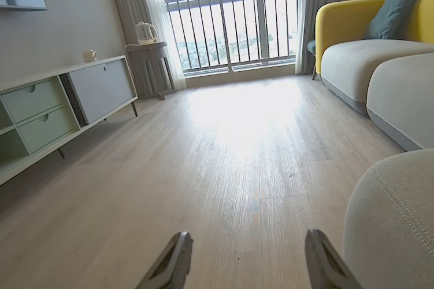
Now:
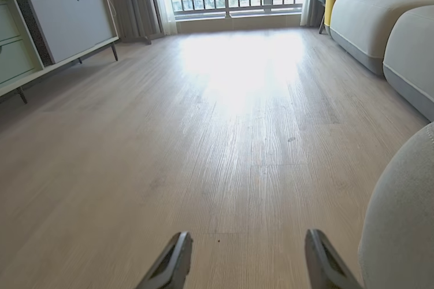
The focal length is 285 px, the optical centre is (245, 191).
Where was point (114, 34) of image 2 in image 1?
[134, 95]
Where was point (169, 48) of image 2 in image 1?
[180, 102]
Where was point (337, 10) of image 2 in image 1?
[325, 62]
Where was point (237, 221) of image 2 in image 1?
[252, 242]
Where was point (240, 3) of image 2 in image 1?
[241, 59]
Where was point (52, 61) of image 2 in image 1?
[86, 122]
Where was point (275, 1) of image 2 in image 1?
[271, 54]
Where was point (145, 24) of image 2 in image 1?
[158, 83]
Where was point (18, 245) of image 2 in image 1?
[80, 272]
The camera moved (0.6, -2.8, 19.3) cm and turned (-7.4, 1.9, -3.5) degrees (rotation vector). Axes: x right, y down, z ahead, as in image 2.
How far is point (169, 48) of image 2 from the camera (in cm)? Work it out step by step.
In image 1: (180, 102)
Lens distortion: small
With the camera's turn undone = (180, 102) rotated by (7.4, -1.9, 3.5) degrees = (173, 54)
Parallax in y = 54 - 48 = 6 px, too small to triangulate
Depth ≈ 255.4 cm
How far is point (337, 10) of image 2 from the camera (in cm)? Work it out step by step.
In image 1: (325, 62)
Lens distortion: small
With the camera's turn undone = (325, 62) rotated by (7.4, -1.9, 3.5) degrees = (329, 22)
Parallax in y = 22 - 10 = 12 px
Pixels from centre = 22 - 191 = -169 px
Depth = (focal length * move down - pixels from centre * move ahead) / parallax = (285 * (-2.8) - (-169) * 19.3) / 12 = (-798 - (-3261.7)) / 12 = 2463.7 / 12 = 205.3 cm
